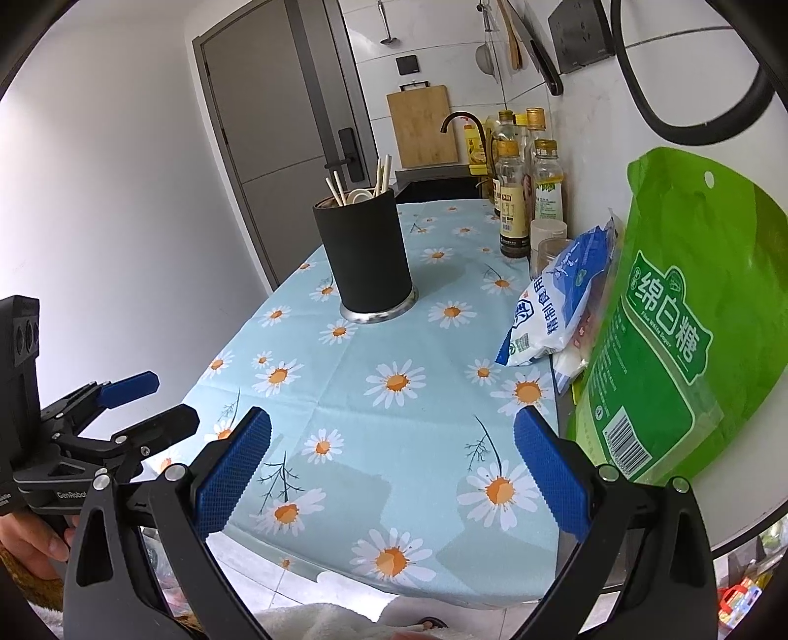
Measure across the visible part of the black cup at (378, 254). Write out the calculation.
True size ≈ 10.0 cm
Edges: (330, 264), (404, 249)
Size in pixels = √((404 - 330)² + (264 - 249)²) = 76 px
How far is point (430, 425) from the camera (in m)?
0.264
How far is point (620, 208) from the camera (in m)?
0.209
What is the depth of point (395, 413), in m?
0.284
